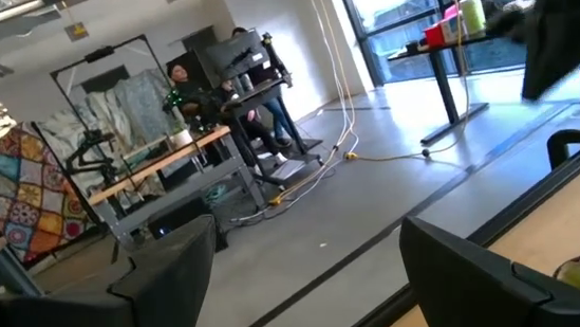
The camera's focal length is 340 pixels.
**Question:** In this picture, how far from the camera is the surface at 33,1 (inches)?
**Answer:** 118.8 in

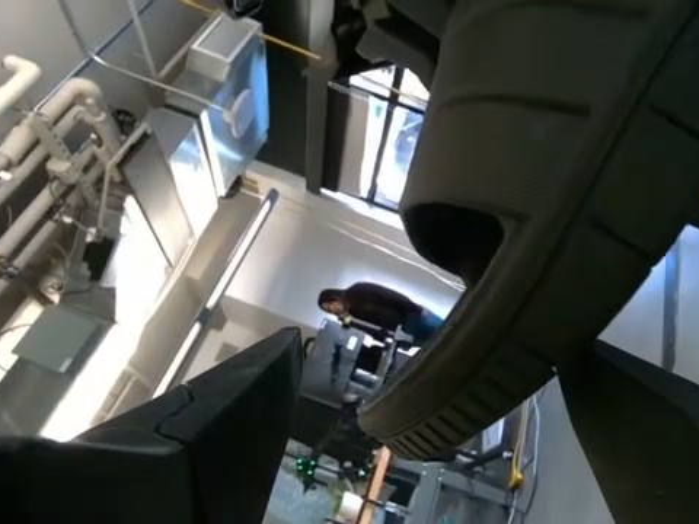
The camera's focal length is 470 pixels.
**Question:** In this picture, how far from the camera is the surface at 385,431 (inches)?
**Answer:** 4.5 in

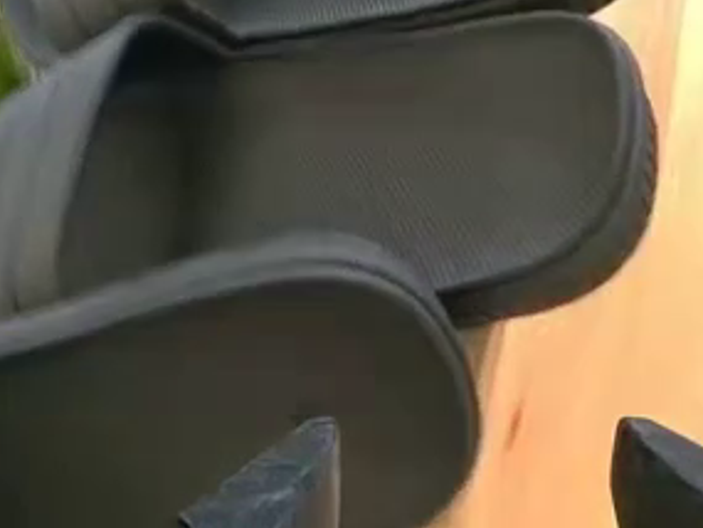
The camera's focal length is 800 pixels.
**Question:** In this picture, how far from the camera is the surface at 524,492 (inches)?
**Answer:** 13.0 in

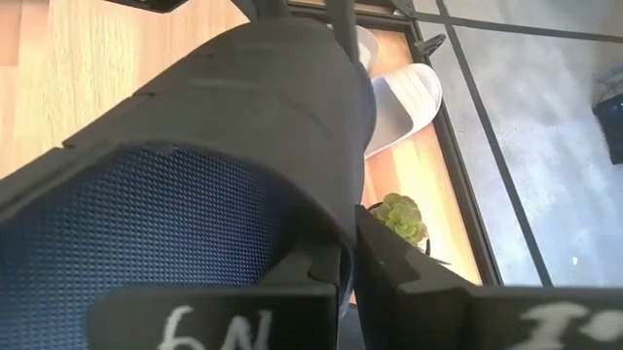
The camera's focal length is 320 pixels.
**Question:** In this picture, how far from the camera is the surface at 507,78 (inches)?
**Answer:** 83.3 in

